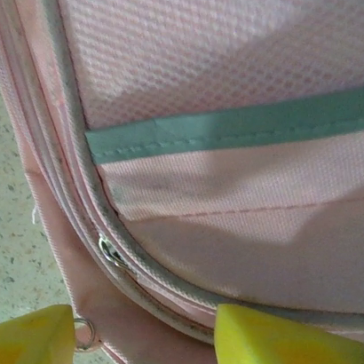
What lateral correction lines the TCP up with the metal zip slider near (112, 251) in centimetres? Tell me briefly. About 0.9 cm to the left, I think.
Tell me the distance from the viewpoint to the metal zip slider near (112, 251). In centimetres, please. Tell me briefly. I'd estimate 10.2 cm.
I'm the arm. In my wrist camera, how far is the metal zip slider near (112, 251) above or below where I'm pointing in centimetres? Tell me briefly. Nudge it 1.2 cm up.
